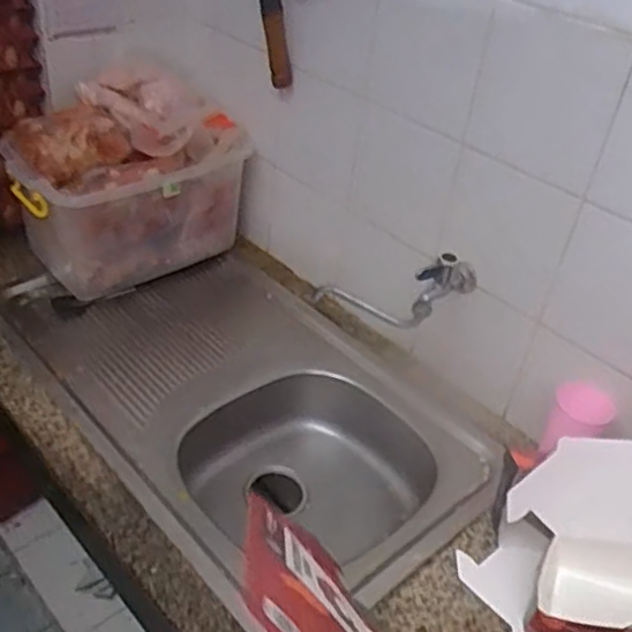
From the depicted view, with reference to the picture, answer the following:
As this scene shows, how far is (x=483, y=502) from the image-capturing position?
41.73 inches

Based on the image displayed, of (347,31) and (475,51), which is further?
(347,31)

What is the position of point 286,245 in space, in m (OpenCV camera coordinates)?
(-0.061, -0.147, 1.500)

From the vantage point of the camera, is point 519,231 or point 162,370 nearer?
point 519,231

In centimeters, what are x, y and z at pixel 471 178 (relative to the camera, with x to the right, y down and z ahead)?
(24.0, -21.4, 112.4)

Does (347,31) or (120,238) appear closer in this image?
(347,31)

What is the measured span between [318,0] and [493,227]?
0.466 metres

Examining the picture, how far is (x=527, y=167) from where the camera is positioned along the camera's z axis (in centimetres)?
103.1

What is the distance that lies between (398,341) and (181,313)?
16.83 inches

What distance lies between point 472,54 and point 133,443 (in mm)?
758

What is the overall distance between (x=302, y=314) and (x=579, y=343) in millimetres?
569

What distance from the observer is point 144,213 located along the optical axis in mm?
1345

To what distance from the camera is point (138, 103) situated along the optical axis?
1.332 m

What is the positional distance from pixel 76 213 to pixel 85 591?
102.1cm

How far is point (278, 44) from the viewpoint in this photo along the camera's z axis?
1.263 metres

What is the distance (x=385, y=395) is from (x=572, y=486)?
406mm

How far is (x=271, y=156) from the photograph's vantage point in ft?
4.726

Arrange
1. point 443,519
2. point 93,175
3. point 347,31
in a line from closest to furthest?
point 443,519 < point 347,31 < point 93,175

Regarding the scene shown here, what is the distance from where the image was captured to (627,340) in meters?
0.988

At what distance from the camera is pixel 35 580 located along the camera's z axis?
71.13 inches

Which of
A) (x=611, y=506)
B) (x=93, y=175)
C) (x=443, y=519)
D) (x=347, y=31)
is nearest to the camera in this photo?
(x=611, y=506)

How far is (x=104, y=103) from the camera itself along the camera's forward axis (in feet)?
4.469

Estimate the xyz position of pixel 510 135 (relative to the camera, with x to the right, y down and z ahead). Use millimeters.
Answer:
(276, -256, 1032)
